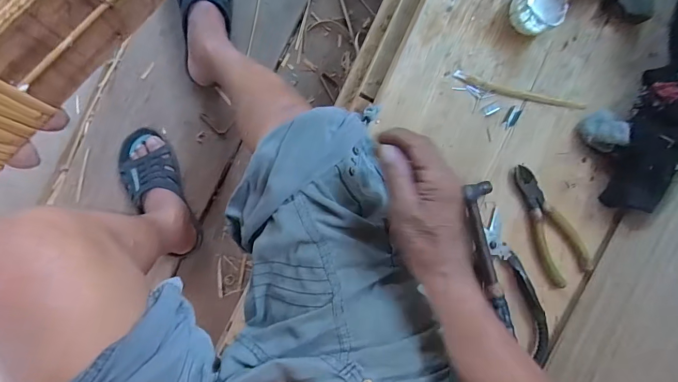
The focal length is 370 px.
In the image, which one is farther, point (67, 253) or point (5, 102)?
point (67, 253)

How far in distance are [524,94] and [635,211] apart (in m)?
0.205

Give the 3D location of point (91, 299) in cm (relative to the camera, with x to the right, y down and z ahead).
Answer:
(-19.8, 8.7, 29.4)

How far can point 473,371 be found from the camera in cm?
30.7

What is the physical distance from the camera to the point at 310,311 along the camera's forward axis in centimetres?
34.6

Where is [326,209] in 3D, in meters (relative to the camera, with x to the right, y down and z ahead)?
(-0.012, 0.018, 0.352)

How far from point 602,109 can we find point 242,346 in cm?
51.5

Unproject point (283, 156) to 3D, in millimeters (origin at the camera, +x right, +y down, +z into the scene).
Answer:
(-53, -33, 348)

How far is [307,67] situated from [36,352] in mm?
624

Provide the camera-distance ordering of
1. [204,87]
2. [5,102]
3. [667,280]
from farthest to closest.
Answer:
[204,87] > [667,280] > [5,102]

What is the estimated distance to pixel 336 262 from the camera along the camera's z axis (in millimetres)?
354

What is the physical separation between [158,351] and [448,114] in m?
0.397

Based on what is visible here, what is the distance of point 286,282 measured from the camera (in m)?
0.374

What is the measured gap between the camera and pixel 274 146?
0.353 m

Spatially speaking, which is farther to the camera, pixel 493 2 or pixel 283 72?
pixel 283 72

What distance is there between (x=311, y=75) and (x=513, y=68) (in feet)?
1.339

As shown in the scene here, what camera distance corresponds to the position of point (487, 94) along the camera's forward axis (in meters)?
0.459

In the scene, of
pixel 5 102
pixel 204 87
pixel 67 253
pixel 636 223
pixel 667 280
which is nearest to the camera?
pixel 5 102

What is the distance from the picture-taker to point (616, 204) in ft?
1.534

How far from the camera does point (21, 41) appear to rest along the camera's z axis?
0.193 metres

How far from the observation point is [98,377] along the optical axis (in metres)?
0.274

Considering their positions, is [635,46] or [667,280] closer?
[667,280]

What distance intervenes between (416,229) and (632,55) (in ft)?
1.377
